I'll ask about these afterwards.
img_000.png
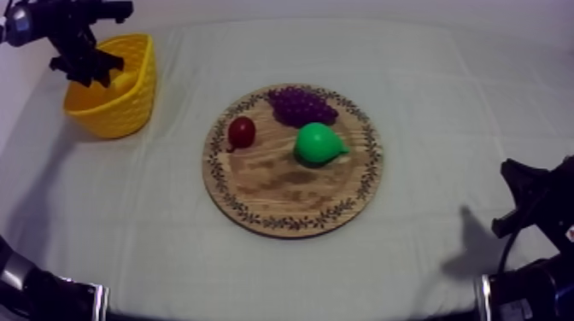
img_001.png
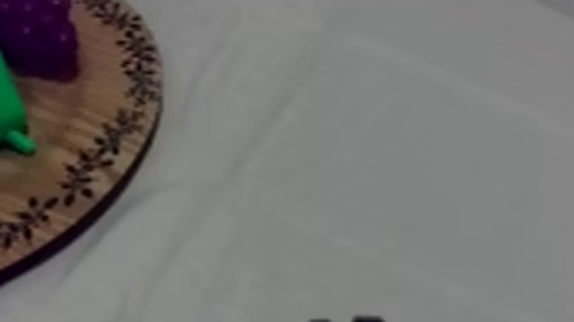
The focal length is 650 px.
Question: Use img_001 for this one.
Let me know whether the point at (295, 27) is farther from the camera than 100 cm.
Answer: No

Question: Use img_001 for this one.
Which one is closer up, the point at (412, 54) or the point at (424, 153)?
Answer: The point at (424, 153) is closer to the camera.

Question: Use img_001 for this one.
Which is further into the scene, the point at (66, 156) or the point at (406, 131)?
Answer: The point at (406, 131) is further away.

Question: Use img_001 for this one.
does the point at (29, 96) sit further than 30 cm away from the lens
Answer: Yes

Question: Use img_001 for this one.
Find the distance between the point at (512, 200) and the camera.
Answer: 38 cm.

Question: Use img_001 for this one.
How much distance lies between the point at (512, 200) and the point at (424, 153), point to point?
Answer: It comes to 6 cm.

